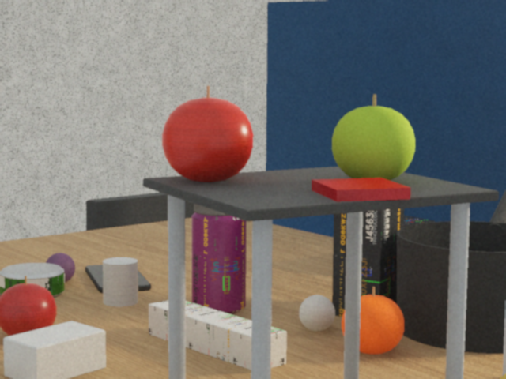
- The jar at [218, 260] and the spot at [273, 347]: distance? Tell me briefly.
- That's roughly 0.22 metres.
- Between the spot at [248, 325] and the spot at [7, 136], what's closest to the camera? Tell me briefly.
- That would be the spot at [248, 325].
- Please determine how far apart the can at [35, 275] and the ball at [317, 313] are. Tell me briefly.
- Just about 0.39 metres.
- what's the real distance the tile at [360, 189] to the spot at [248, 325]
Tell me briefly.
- That's roughly 0.38 metres.
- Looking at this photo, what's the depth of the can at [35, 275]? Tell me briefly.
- 1.39 metres.
